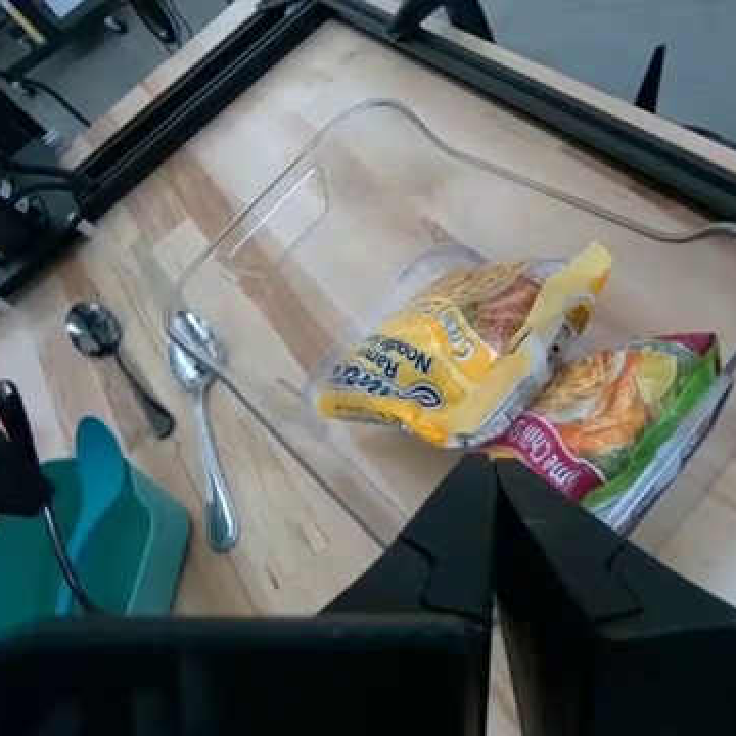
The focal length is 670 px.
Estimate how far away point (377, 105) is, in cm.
54.1
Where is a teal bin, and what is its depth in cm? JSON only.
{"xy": [129, 553], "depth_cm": 38.9}
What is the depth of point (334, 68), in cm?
60.1
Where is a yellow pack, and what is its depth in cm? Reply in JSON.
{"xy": [442, 377], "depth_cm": 28.0}
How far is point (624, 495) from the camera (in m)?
0.21
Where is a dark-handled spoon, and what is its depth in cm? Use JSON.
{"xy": [7, 399], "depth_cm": 35.2}
